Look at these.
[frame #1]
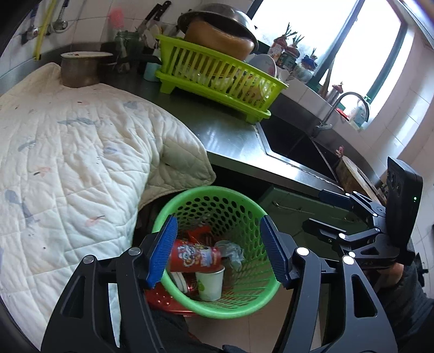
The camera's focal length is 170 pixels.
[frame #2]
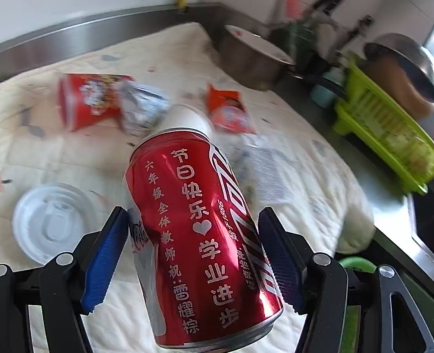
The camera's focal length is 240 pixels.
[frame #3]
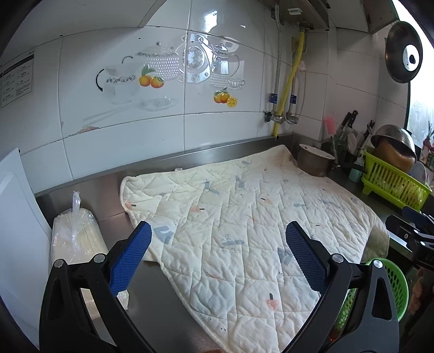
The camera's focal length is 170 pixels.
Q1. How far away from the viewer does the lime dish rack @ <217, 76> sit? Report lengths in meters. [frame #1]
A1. 0.420 meters.

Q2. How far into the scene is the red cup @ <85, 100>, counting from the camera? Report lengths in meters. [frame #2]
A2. 0.251 meters.

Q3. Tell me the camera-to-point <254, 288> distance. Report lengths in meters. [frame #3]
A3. 0.238 meters.

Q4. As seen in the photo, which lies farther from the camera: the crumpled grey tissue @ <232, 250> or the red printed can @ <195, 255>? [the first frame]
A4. The crumpled grey tissue.

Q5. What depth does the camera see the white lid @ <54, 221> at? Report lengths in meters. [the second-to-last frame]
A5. 0.218 meters.

